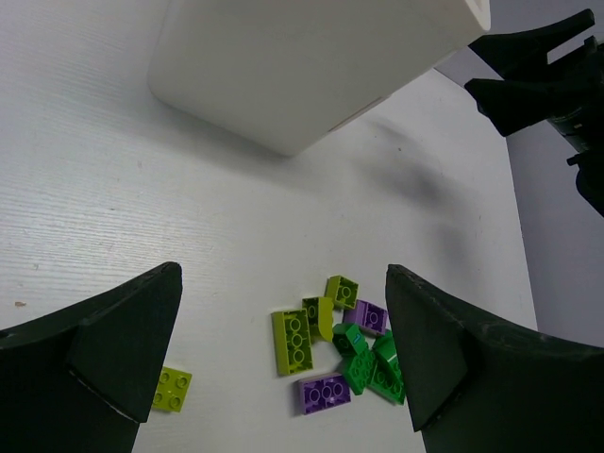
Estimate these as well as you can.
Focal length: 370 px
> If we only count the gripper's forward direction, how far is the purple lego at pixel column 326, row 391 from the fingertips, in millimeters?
36 mm
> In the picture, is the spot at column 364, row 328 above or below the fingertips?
below
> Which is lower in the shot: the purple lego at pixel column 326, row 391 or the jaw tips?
the purple lego at pixel column 326, row 391
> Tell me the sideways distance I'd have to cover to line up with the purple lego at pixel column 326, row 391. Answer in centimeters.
3.9 cm to the right
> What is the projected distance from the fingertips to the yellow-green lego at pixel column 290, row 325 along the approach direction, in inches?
3.4 in
